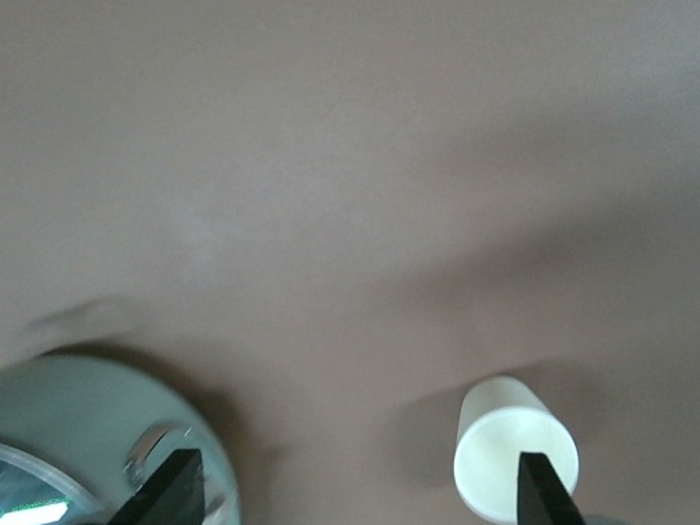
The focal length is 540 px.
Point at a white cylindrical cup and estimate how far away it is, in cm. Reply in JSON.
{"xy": [507, 423], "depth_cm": 32.6}
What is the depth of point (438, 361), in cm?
40.6
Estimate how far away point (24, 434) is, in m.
0.300
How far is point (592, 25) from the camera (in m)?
0.357
